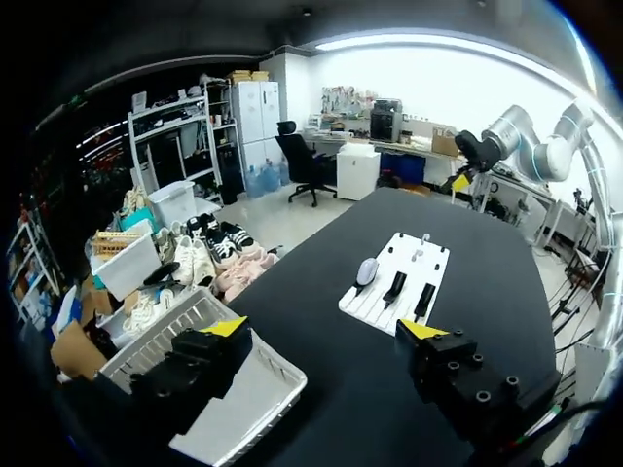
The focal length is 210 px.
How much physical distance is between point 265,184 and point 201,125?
150.7 centimetres

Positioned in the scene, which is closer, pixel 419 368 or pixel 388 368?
pixel 419 368

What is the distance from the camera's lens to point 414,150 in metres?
2.245

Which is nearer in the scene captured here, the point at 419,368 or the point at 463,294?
the point at 419,368

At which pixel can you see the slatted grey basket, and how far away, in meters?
[251, 397], 0.223 meters

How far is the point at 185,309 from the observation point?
27.8 centimetres

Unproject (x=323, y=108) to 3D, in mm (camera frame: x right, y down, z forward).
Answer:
(-41, -2586, 3273)

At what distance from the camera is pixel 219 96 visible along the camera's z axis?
2.391 meters

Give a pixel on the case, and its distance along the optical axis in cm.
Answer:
(366, 272), 35.8 cm

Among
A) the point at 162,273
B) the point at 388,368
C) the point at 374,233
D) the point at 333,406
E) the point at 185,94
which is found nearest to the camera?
the point at 333,406

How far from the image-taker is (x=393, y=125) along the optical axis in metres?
2.356

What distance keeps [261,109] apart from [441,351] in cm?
367.1

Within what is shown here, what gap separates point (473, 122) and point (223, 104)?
12.502 feet

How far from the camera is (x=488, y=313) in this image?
305 mm

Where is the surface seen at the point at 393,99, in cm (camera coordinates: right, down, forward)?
(96.9, -207.6, 227.9)

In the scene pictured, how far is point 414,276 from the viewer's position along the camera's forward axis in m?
0.403

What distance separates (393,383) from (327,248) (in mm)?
352

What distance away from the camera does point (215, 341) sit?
0.228 ft

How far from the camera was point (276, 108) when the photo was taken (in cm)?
294.4
